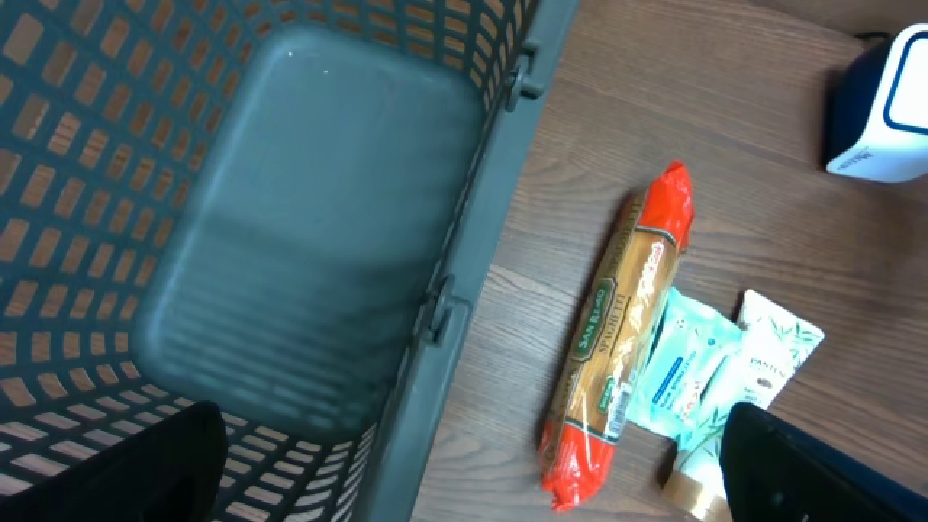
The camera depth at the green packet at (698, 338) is 423 mm.
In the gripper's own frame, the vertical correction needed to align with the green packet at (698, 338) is 176 mm down.
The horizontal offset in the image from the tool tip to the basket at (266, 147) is 189 mm to the left.
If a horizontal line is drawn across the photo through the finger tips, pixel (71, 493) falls below it.
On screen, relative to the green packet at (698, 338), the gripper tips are lower.
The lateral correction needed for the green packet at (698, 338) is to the right.
